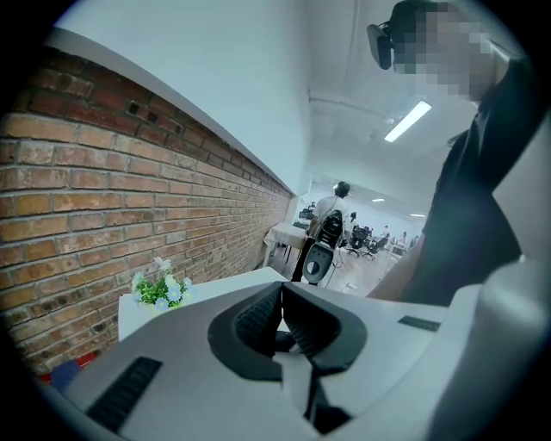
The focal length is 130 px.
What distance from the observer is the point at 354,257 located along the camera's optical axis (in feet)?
13.748

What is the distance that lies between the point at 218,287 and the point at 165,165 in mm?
566

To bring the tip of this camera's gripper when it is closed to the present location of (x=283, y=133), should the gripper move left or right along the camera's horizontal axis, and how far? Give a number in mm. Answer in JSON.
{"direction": "right", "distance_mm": 60}

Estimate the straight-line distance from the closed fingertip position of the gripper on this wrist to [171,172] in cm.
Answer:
59.5

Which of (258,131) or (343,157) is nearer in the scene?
(258,131)

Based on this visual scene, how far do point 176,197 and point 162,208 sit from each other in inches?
3.06

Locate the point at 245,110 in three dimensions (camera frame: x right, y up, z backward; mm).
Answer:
(-146, 533, -510)

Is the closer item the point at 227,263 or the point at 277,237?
the point at 227,263

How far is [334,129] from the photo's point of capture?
8.010 feet

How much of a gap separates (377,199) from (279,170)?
4668 millimetres

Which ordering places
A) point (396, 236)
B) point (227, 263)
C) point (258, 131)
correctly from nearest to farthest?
point (258, 131)
point (227, 263)
point (396, 236)

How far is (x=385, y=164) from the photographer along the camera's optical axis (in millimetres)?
2549

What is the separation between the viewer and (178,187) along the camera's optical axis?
1.593 ft

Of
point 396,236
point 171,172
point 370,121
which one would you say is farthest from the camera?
point 396,236

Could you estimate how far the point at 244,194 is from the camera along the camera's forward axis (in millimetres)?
1047

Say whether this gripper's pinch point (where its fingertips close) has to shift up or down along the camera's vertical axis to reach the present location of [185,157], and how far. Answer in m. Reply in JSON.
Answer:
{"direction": "up", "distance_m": 0.331}

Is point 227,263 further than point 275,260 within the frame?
No

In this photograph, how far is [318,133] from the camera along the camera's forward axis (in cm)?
275.6

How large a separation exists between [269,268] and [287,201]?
2139 mm

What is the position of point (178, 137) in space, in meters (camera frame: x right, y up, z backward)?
(-0.389, 0.335, -0.396)

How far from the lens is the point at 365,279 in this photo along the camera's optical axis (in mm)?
2857

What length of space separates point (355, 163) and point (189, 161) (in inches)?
136.72

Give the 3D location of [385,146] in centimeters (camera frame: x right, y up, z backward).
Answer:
(272.7, 186.5, -243.8)

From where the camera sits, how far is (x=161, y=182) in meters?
0.401

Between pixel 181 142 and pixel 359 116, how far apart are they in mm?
2757

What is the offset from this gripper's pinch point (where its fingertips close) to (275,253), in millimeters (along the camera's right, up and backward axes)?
(-15, -690, -2821)

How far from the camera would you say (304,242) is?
1.844 metres
